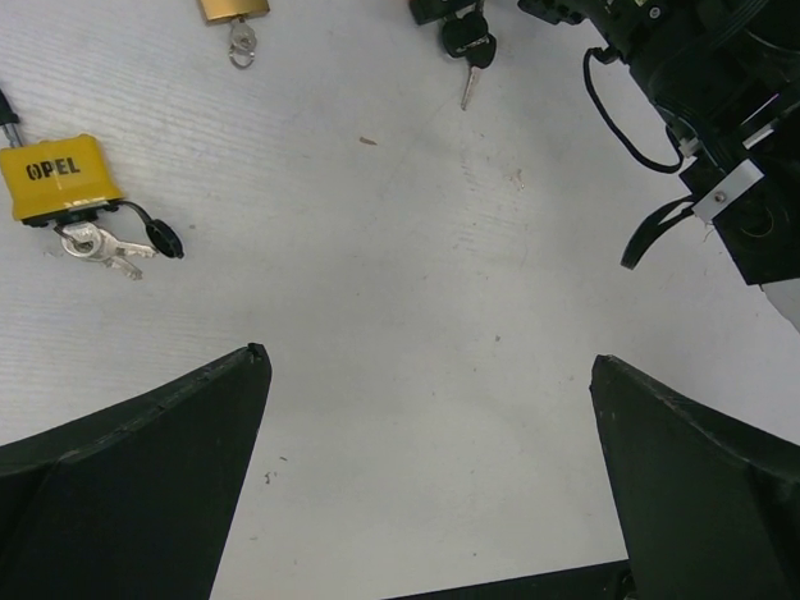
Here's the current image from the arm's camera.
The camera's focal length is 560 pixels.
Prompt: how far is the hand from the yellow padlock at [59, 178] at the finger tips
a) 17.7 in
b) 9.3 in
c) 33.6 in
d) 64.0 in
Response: b)

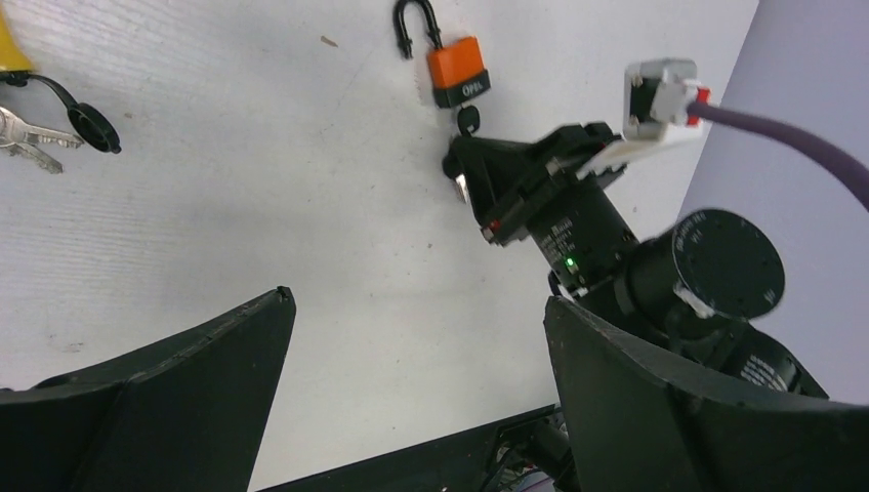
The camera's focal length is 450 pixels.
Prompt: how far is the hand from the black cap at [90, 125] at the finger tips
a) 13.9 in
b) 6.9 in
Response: b)

